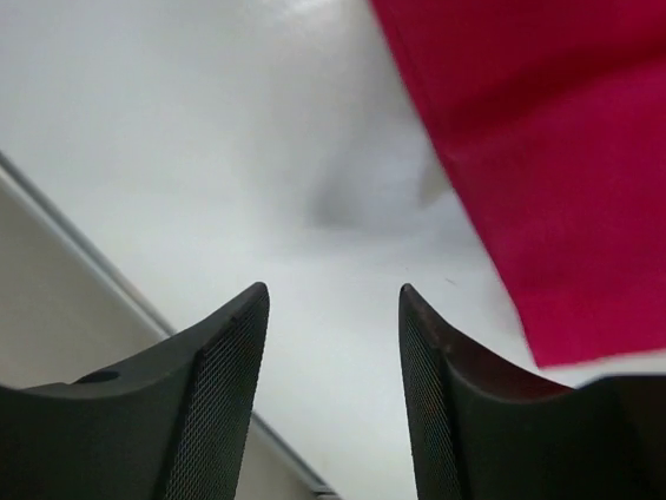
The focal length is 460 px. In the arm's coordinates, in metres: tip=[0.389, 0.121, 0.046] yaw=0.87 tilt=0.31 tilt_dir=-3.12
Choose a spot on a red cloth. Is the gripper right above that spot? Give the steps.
Red cloth: pixel (565, 72)
Going straight down, the gripper lands at: (351, 231)
Gap right in the image ≈ 0.058 m
Gap up in the image ≈ 0.065 m
Image right, in the arm's axes = (cos(yaw), sin(yaw)) = (cos(0.87), sin(0.87)) = (0.645, 0.764)
Image up, in the arm's axes = (-sin(yaw), cos(yaw)) = (-0.764, 0.645)
Move = gap right × image right + gap up × image up = 0.058 × (0.645, 0.764) + 0.065 × (-0.764, 0.645) = (-0.012, 0.086) m
Target = tip + move = (0.389, 0.121) + (-0.012, 0.086) = (0.377, 0.207) m
Length of the move = √((-0.012)² + 0.086²) = 0.087 m
Lined up (within 0.02 m)? 0.087 ≥ 0.02, so no
